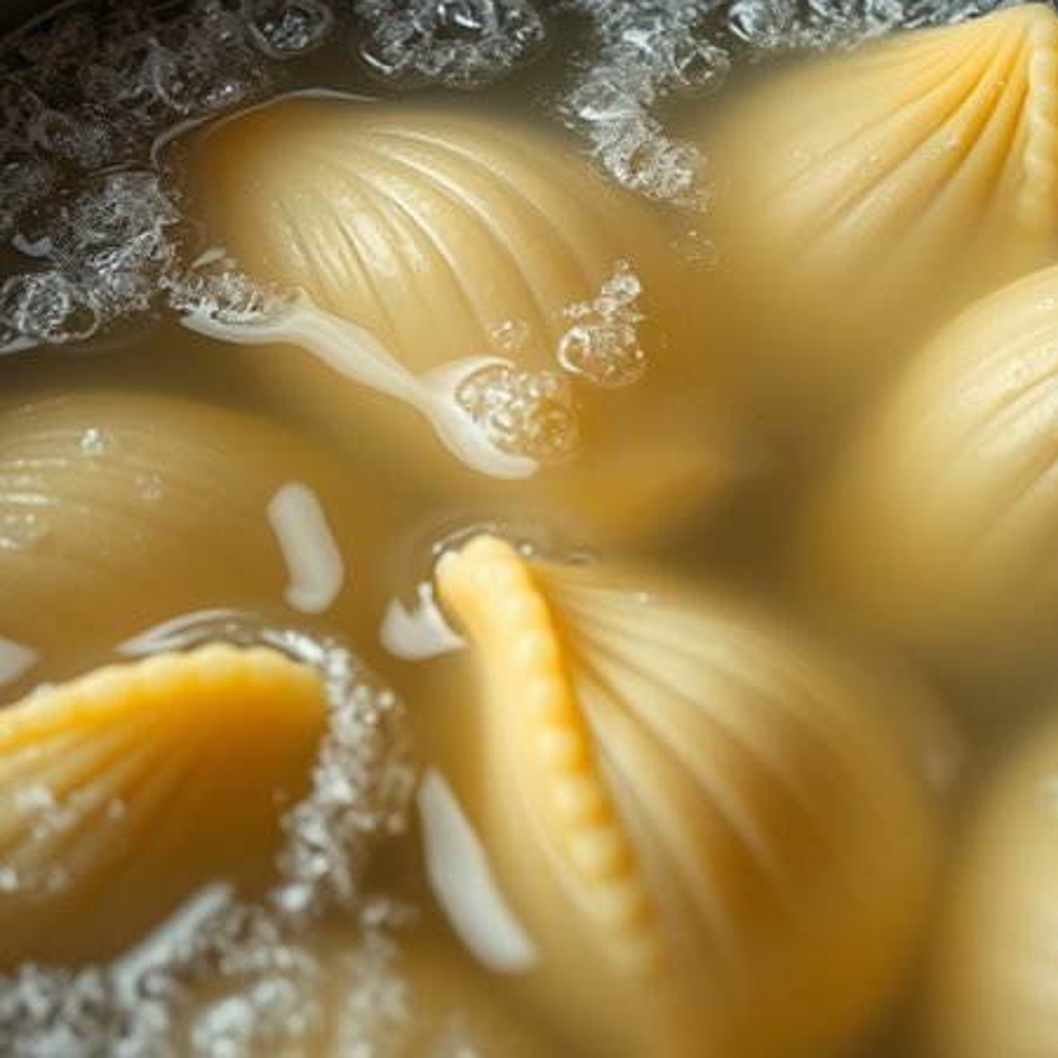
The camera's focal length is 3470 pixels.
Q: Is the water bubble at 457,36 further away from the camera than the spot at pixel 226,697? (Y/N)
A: Y
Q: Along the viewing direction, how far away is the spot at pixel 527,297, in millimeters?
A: approx. 483 millimetres
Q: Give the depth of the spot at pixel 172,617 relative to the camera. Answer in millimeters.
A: approx. 454 millimetres
